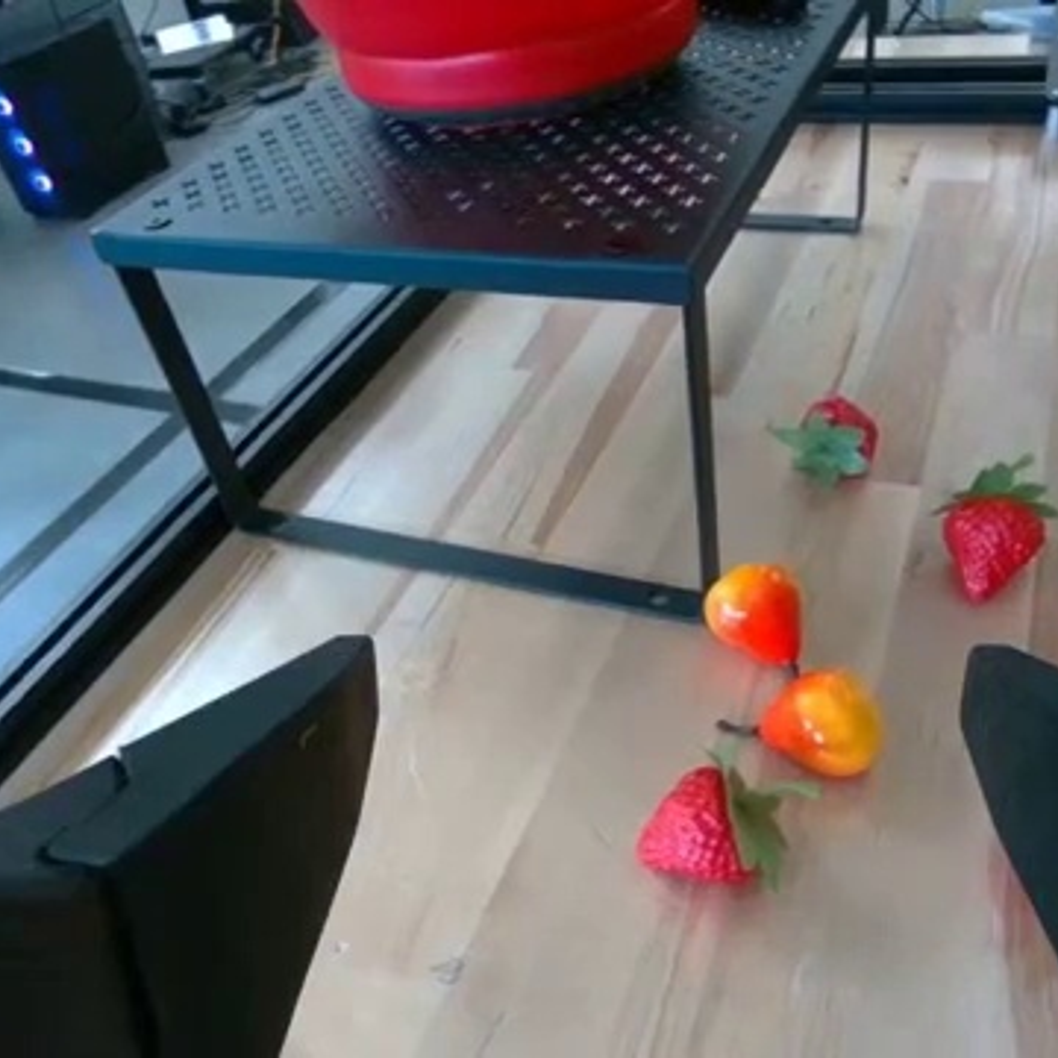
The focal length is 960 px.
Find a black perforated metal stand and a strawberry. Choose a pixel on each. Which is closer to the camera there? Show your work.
Black perforated metal stand: pixel (583, 204), depth: about 29.0 cm
Strawberry: pixel (994, 512), depth: about 32.3 cm
Comparison: 29.0 < 32.3
Closer: black perforated metal stand
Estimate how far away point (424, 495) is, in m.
0.414
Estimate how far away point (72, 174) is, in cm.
300.6
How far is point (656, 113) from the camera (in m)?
0.339
